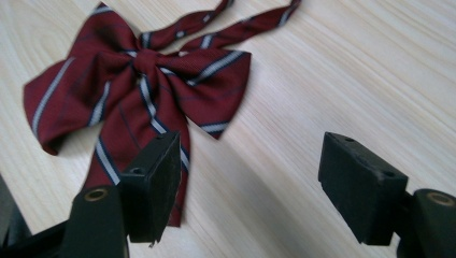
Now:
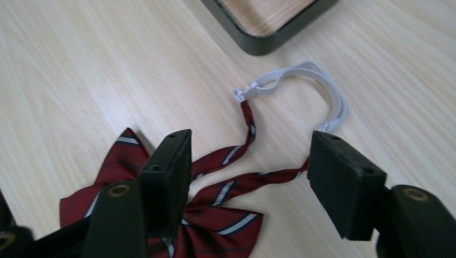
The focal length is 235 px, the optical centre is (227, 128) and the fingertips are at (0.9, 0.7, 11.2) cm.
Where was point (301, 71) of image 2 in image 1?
out of view
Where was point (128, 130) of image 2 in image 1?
[103, 4]
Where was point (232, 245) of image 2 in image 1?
[220, 91]
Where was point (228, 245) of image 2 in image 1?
[215, 93]
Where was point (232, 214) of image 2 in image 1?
[217, 51]
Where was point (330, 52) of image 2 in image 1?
out of view
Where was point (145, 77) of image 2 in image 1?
out of view
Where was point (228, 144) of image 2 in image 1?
[203, 7]
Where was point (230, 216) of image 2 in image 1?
[215, 53]
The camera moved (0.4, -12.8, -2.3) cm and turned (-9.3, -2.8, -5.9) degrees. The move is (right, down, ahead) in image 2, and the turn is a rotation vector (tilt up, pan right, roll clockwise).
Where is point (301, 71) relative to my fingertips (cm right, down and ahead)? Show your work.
Match in image 1: out of view, so can't triangulate
Estimated depth ≈ 17.2 cm
Right of the camera = (x - centre x) * depth / focal length = (301 - 227) * 17.2 / 235 = 5.4 cm
Down from the camera = (y - centre y) * depth / focal length = (71 - 128) * 17.2 / 235 = -4.2 cm
Offset = (right, down, depth) - fingertips = (5.4, -4.2, 17.2) - (0.9, 0.7, 11.2) = (4.5, -4.9, 6.0) cm
Between the fingers? no
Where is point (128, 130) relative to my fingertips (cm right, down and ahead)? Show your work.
Match in image 1: (103, 4)
Lens distortion: small
With the camera's turn undone = (103, 4) rotated by (9.3, 2.8, 5.9) degrees = (121, -59)
Shift in y = -59 - 130 = -189 px
Pixels from centre = -59 - 128 = -187 px
Depth = (focal length * move down - pixels from centre * move ahead) / shift = (235 * (-12.8) - (-187) * (-2.3)) / (-189) = (-3008 - 430.1) / (-189) = -3438.1 / (-189) = 18.2 cm
Right of the camera = (x - centre x) * depth / focal length = (128 - 227) * 18.2 / 235 = -7.7 cm
Down from the camera = (y - centre y) * depth / focal length = (130 - 128) * 18.2 / 235 = 0.2 cm
Offset = (right, down, depth) - fingertips = (-7.7, 0.2, 18.2) - (0.9, 0.7, 11.2) = (-8.6, -0.5, 7.0) cm
Between the fingers? no
